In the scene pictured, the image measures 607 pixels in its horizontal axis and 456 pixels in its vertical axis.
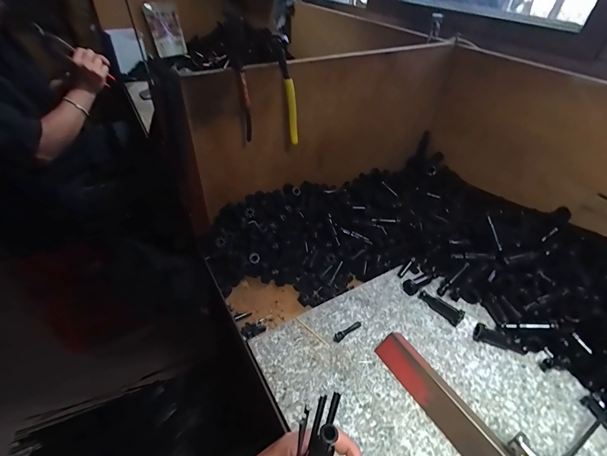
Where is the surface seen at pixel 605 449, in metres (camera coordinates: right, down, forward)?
(0.343, 0.252, 0.362)

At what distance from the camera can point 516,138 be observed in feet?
2.061

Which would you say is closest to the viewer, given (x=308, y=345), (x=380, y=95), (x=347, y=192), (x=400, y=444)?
(x=400, y=444)

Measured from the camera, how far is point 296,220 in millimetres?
617

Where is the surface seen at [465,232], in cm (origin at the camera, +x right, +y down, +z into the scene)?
(28.7, 0.8, 56.6)

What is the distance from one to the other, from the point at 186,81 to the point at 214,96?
0.171 feet

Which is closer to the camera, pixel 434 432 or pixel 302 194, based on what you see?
pixel 434 432

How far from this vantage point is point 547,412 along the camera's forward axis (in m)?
0.391

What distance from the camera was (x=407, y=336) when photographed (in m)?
0.458

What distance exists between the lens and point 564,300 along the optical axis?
17.60 inches

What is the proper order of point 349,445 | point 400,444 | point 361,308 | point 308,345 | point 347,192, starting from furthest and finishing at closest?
point 347,192 > point 361,308 > point 308,345 > point 400,444 > point 349,445

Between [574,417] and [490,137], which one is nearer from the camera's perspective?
[574,417]

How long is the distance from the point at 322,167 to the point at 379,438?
0.505 meters

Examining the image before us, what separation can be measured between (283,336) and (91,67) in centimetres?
107.6

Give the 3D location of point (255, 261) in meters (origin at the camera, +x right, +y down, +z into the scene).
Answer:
(-0.085, 0.058, 0.560)

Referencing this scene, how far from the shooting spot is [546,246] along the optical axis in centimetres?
51.3

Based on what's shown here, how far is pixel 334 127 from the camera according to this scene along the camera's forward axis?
0.641m

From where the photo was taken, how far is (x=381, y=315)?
48.5 centimetres

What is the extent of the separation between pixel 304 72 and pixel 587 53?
20.99 inches

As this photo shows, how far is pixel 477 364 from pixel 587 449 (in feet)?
0.424

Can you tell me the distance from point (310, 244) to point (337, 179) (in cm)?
22.1

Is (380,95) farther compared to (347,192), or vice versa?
(347,192)

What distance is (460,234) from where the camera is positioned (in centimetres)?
56.2
